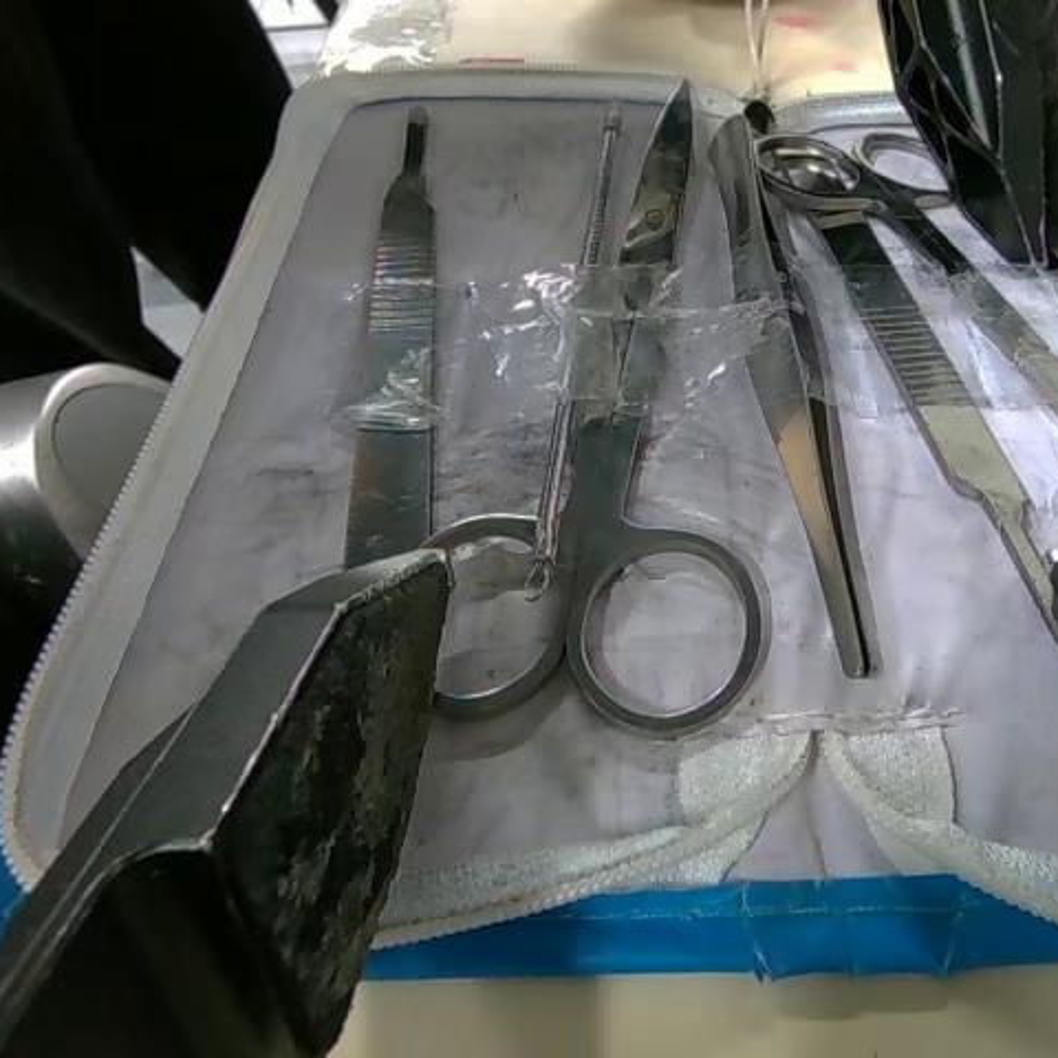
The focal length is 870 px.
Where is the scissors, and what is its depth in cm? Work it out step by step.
Pixel: (600, 538)
Edge pixels: (559, 524), (763, 619)
Size in the image = √((763 - 559)² + (619 - 524)²) = 225 px
Physical size ≈ 2.7 cm
Depth = focal length · physical size / size in the image = 870 · 2.7 / 225 = 10.4 cm
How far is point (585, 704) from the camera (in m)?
0.092
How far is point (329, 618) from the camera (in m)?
0.071
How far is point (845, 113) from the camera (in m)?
0.161
